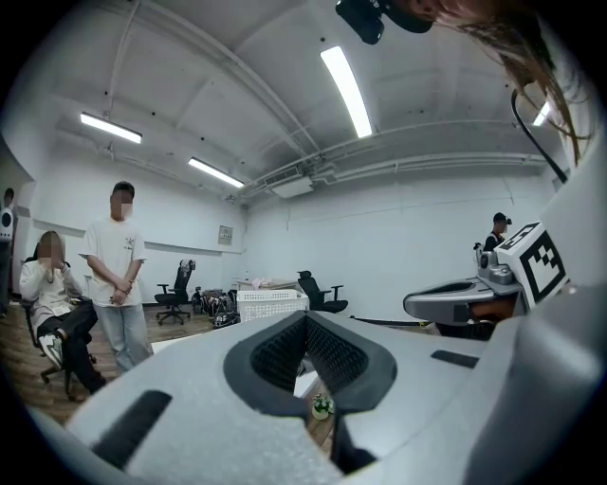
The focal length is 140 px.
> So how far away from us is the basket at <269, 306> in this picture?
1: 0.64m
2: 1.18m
1
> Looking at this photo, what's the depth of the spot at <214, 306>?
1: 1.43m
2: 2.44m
2
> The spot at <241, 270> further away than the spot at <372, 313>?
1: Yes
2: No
1
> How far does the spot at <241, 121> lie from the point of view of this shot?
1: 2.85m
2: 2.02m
2
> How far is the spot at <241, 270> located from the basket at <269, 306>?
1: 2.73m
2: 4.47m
2
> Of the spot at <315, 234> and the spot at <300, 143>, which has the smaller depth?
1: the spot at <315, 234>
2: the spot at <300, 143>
2
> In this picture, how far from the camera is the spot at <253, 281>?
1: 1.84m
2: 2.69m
2
